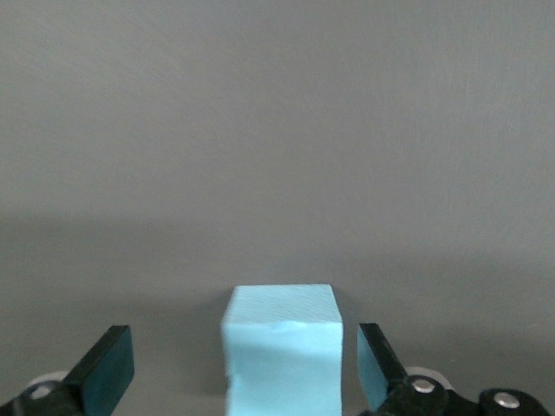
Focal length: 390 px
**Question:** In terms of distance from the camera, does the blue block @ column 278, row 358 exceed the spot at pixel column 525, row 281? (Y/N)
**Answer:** N

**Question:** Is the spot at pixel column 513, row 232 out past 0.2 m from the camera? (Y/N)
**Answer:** Y

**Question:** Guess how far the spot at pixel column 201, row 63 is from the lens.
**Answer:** Somewhere near 0.232 m.

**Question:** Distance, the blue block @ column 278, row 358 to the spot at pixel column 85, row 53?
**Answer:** It comes to 0.211 m.

